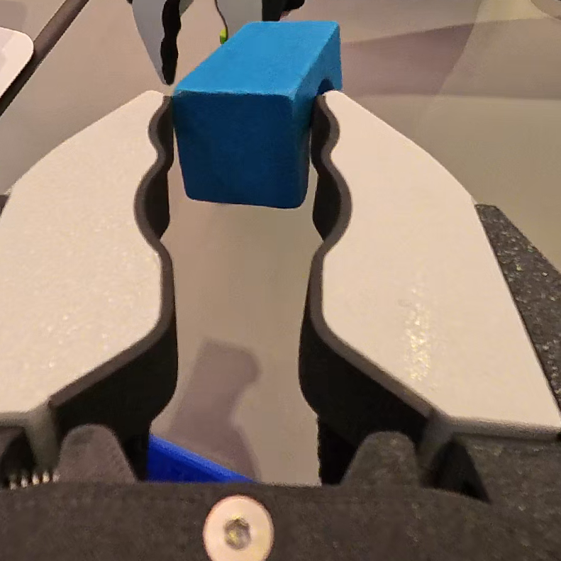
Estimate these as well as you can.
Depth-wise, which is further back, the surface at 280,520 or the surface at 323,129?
the surface at 323,129
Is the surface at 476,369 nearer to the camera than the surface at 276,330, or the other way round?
the surface at 476,369
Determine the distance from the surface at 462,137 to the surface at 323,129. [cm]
33.6 cm
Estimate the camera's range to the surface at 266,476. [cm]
35.8 cm
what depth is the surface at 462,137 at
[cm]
42.0 cm
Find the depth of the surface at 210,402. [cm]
37.2 cm
